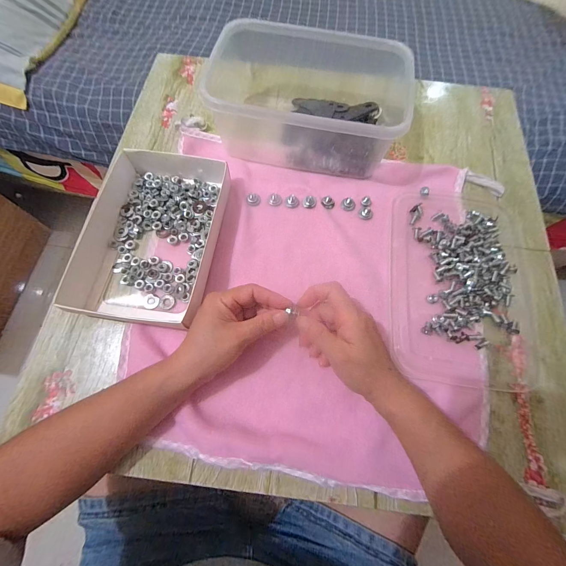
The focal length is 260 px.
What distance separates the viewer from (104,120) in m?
0.53

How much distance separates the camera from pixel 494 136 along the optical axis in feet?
1.30

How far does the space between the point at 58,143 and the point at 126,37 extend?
296 millimetres

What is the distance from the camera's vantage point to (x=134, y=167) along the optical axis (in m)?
0.35

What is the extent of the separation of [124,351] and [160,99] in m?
0.39

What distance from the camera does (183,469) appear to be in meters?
0.25

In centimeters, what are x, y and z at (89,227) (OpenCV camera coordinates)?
(-22.5, -6.5, 30.5)

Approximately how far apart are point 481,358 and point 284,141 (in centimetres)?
36.6

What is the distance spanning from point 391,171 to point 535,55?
64.3cm

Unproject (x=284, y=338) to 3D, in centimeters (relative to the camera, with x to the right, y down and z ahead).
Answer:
(0.2, 6.1, 29.1)

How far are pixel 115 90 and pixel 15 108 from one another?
0.20m

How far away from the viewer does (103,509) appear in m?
0.32

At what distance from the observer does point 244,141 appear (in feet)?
1.25

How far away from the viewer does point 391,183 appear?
35.6cm

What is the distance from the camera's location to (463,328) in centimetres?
28.7

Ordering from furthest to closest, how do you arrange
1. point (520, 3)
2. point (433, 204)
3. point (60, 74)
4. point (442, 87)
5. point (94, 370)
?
1. point (520, 3)
2. point (60, 74)
3. point (442, 87)
4. point (433, 204)
5. point (94, 370)

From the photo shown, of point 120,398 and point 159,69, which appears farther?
point 159,69

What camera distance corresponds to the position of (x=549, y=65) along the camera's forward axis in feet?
2.00

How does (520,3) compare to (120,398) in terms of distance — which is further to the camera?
(520,3)

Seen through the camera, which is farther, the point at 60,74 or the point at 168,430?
the point at 60,74

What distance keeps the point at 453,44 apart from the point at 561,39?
10.95 inches

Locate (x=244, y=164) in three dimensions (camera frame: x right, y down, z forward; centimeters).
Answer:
(-5.4, -16.5, 36.5)

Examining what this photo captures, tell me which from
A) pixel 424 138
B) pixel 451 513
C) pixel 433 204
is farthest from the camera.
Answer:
pixel 424 138
